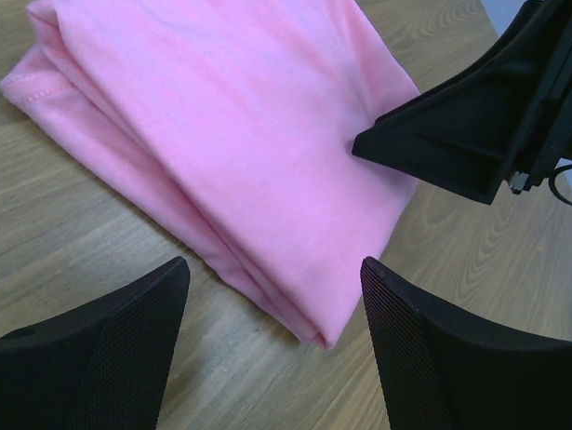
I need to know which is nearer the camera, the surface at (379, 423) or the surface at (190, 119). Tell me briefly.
Looks like the surface at (190, 119).
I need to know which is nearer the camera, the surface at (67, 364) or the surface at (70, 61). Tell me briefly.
Looks like the surface at (67, 364).
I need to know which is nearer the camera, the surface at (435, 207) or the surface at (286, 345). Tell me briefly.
Looks like the surface at (286, 345).
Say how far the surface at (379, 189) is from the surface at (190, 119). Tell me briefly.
Straight line: 4.9 inches.
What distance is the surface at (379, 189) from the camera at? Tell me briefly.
Looks like 9.1 inches.
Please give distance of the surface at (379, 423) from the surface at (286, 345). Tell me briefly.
Looks like 3.4 inches.
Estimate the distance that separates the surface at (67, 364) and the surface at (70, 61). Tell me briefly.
Somewhere around 5.0 inches.
